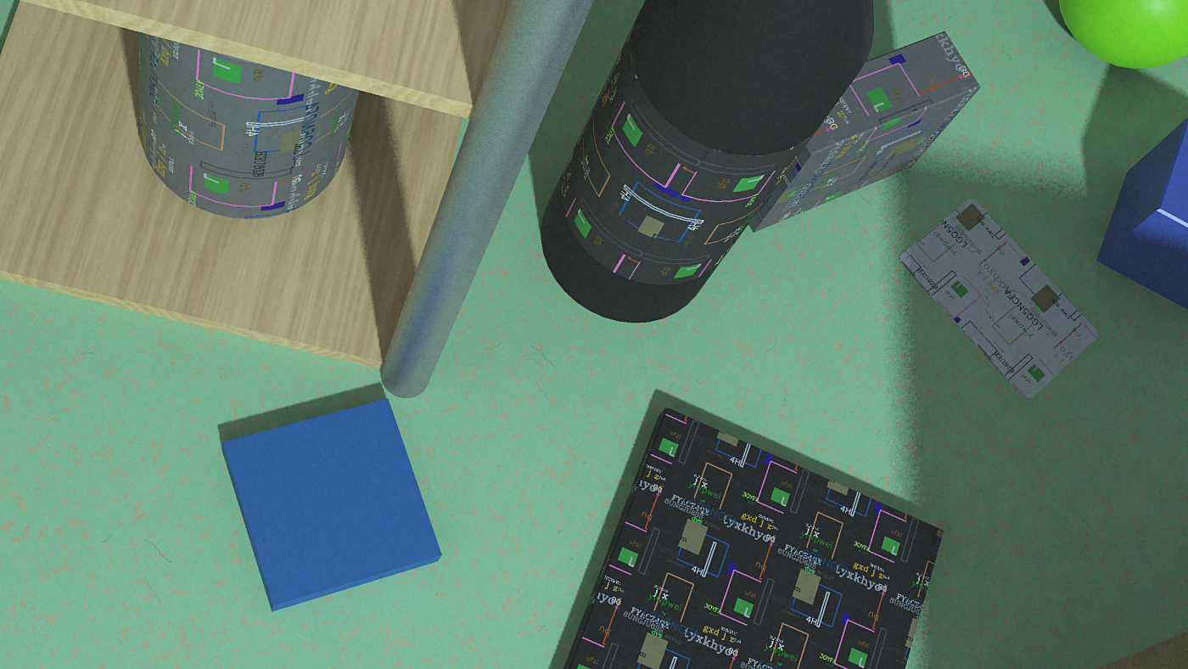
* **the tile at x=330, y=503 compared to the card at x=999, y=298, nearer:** the tile
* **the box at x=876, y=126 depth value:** 0.707 metres
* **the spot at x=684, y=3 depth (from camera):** 0.558 metres
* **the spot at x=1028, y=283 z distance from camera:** 0.785 metres
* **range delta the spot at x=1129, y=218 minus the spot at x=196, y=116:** 0.160 metres
